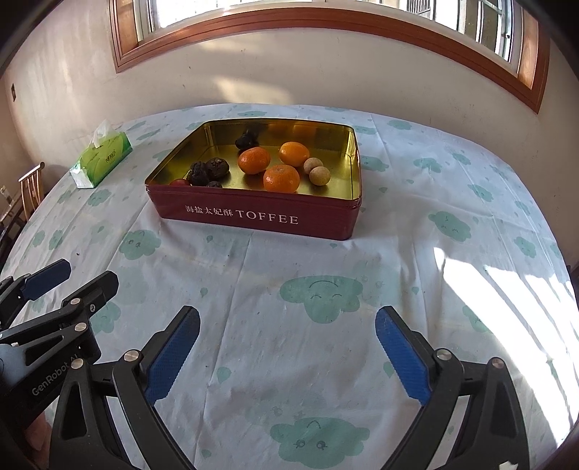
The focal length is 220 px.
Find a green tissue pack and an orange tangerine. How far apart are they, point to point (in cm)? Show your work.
Green tissue pack: at (109, 145), depth ≈ 31.2 cm
Orange tangerine: at (280, 178), depth ≈ 23.7 cm
Gap in the image plane ≈ 38.2 cm
Depth gap = 31.2 - 23.7 = 7.5 cm
Straight-line distance = sqrt(gap in the image plane^2 + depth gap^2) = sqrt(38.2^2 + 7.5^2) = 38.9 cm
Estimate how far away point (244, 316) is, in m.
0.17
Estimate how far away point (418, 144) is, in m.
0.36
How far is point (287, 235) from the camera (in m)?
0.22
